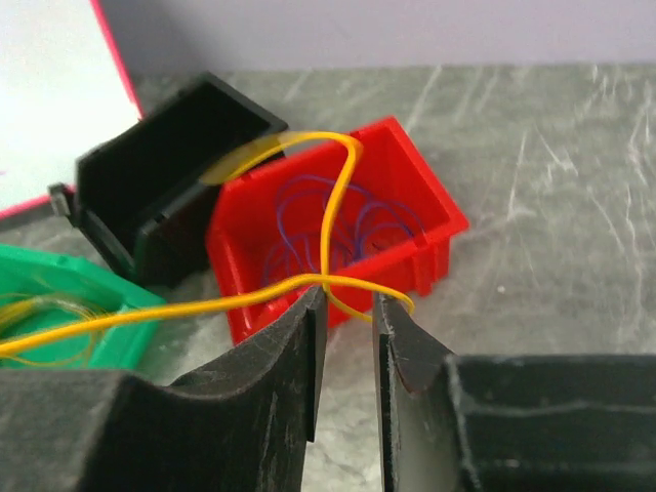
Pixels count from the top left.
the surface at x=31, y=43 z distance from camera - 0.420 m
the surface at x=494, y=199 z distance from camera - 0.379 m
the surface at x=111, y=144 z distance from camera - 0.396 m
